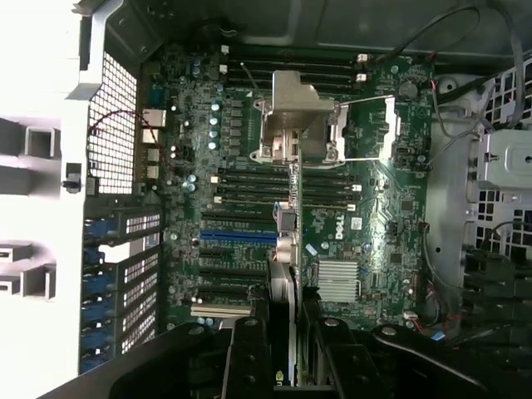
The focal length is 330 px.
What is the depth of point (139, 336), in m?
0.302
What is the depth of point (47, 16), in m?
0.374
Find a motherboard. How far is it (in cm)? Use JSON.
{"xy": [222, 194], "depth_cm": 34.9}
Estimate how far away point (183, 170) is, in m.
0.355
